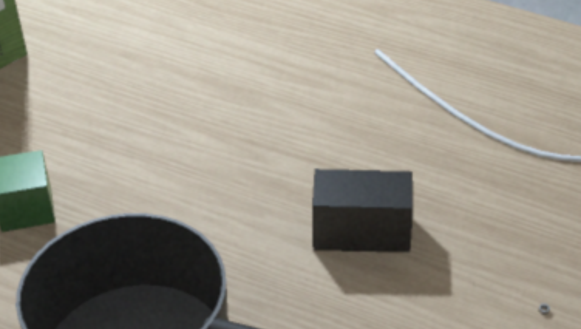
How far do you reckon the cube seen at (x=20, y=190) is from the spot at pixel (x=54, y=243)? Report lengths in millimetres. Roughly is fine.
About 128 mm, straight-line.
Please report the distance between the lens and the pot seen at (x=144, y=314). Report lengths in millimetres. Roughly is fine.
That's 1048 mm.
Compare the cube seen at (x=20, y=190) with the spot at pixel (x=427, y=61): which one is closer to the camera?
The cube seen at (x=20, y=190) is closer to the camera.
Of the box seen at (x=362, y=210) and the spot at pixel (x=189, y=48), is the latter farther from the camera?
Yes
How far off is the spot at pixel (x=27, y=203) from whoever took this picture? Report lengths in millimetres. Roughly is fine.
The depth is 1115 mm.
